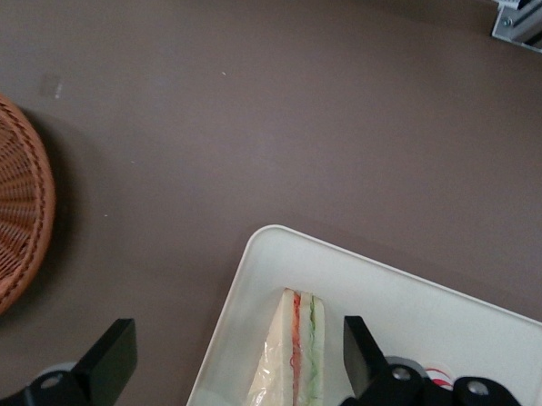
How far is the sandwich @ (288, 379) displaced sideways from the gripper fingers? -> 39 mm to the right.
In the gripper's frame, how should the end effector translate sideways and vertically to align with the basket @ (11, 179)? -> 282 mm to the left, 27 mm up.
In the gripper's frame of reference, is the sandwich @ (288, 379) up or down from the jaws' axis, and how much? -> 169 mm down.
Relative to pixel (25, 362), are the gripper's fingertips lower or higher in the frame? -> Higher.
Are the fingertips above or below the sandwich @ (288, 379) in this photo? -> Above.
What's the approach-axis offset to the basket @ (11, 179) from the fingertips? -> 256 mm.
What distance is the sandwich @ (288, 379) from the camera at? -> 360 mm.
